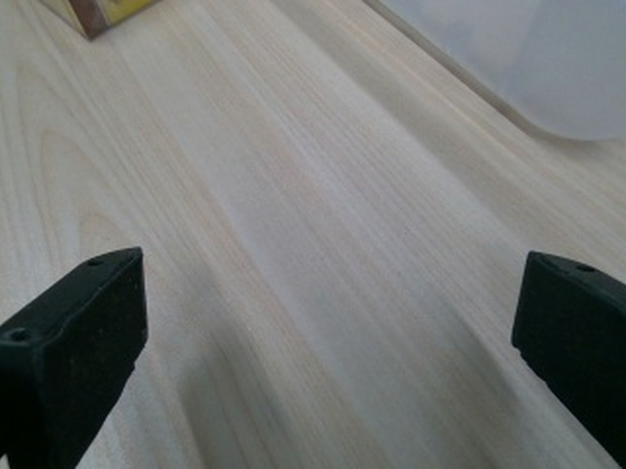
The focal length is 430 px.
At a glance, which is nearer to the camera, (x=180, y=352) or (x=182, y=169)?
(x=180, y=352)

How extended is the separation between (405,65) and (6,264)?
152mm

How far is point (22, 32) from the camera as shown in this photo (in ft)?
0.574

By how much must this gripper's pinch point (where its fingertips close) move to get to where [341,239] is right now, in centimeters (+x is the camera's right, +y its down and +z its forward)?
(0.6, -0.5, 1.5)

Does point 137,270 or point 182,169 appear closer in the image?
point 137,270

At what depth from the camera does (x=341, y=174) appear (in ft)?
0.454

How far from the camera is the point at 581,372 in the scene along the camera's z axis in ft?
0.245

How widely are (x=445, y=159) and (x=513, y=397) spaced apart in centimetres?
7.3

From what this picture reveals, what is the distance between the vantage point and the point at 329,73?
0.160 metres

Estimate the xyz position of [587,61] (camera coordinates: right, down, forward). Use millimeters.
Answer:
(71, -45, 114)

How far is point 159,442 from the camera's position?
10.1 cm

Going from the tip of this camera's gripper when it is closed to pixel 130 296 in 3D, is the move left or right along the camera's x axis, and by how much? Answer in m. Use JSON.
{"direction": "left", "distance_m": 0.037}

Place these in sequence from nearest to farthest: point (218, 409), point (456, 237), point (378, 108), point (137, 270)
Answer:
point (137, 270)
point (218, 409)
point (456, 237)
point (378, 108)

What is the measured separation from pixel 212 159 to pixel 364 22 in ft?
0.287

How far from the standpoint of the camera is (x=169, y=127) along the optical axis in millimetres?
148

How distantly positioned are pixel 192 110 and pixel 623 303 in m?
0.136

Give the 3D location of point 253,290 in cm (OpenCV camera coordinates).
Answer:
(-1.7, 1.6, 12.0)

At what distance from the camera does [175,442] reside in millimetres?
101

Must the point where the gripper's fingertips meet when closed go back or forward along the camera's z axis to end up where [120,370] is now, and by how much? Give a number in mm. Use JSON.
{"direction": "back", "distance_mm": 36}

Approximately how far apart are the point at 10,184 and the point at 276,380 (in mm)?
112

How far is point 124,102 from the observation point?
0.154m

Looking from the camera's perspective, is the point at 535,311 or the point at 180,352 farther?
the point at 180,352

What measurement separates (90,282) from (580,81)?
0.131 metres

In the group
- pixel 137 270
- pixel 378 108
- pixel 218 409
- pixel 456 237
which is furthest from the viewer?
pixel 378 108

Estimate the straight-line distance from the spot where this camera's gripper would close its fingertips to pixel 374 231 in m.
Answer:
0.024

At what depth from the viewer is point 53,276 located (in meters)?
0.122

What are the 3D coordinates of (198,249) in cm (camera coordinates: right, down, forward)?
(-3.4, 0.4, 12.6)
